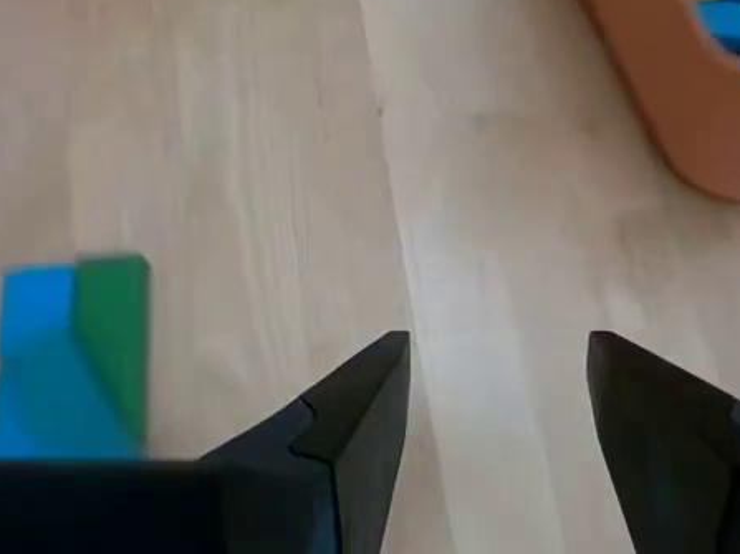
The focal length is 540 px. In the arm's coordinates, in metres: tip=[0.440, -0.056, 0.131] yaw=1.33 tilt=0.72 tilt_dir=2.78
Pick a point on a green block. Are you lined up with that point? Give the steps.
Green block: pixel (111, 278)
Spot straight below the gripper: (439, 406)
Offset right in the image ~ -0.135 m
Offset up in the image ~ 0.045 m
Image right, in the arm's axes = (cos(yaw), sin(yaw)) = (cos(1.33), sin(1.33)) = (0.238, 0.971)
Image up, in the arm's axes = (-sin(yaw), cos(yaw)) = (-0.971, 0.238)
Move = offset right * image right + offset up * image up = -0.135 * (0.238, 0.971) + 0.045 * (-0.971, 0.238) = (-0.076, -0.120) m
Goal = tip + move = (0.440, -0.056) + (-0.076, -0.120) = (0.364, -0.176) m
Distance to move = sqrt((-0.076)**2 + (-0.120)**2) = 0.142 m
Lined up (within 0.02 m)? 0.142 >= 0.02, so no
